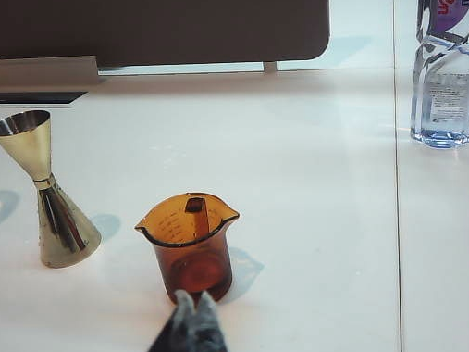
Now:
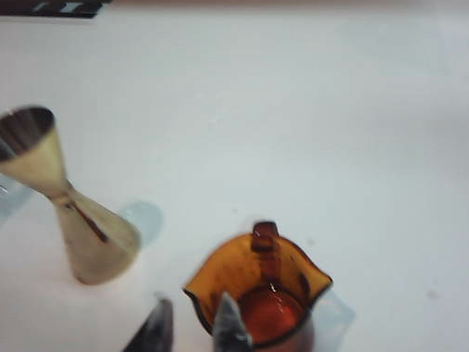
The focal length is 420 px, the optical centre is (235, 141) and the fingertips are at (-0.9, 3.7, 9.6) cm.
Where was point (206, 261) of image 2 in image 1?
[154, 209]
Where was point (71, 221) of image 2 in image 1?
[49, 205]
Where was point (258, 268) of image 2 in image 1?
[192, 228]
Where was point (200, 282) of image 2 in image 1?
[149, 221]
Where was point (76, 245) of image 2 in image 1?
[49, 228]
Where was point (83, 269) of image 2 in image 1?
[51, 253]
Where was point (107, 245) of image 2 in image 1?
[74, 232]
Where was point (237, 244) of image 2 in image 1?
[176, 201]
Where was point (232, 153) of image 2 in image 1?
[179, 182]
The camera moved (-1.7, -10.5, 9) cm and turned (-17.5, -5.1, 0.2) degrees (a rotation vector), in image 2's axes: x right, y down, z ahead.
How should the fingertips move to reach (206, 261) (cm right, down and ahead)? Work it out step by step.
Same point in image 1: (154, 209)
Lens distortion: small
With the camera's turn undone = (154, 209) rotated by (17.5, 5.1, -0.2) degrees = (193, 80)
Disparity in y = 80 - 261 = -181 px
Pixels from centre = 80 - 141 = -61 px
Depth = (focal length * move down - pixels from centre * move ahead) / disparity = (420 * (-10.5) - (-61) * 9) / (-181) = (-4410 - (-549)) / (-181) = -3861 / (-181) = 21.3 cm
Right of the camera = (x - centre x) * depth / focal length = (206 - 235) * 21.3 / 420 = -1.5 cm
Down from the camera = (y - centre y) * depth / focal length = (261 - 141) * 21.3 / 420 = 6.1 cm
Offset = (right, down, depth) - fingertips = (-1.5, 6.1, 21.3) - (-0.9, 3.7, 9.6) = (-0.6, 2.4, 11.7) cm
Between the fingers? no
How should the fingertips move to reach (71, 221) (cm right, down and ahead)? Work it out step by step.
Same point in image 1: (49, 205)
Lens distortion: small
With the camera's turn undone = (49, 205) rotated by (17.5, 5.1, -0.2) degrees = (92, 76)
Disparity in y = 76 - 221 = -145 px
Pixels from centre = 76 - 141 = -65 px
Depth = (focal length * move down - pixels from centre * move ahead) / disparity = (420 * (-10.5) - (-65) * 9) / (-145) = (-4410 - (-585)) / (-145) = -3825 / (-145) = 26.4 cm
Right of the camera = (x - centre x) * depth / focal length = (71 - 235) * 26.4 / 420 = -10.3 cm
Down from the camera = (y - centre y) * depth / focal length = (221 - 141) * 26.4 / 420 = 5.0 cm
Offset = (right, down, depth) - fingertips = (-10.3, 5.0, 26.4) - (-0.9, 3.7, 9.6) = (-9.4, 1.3, 16.8) cm
Between the fingers? no
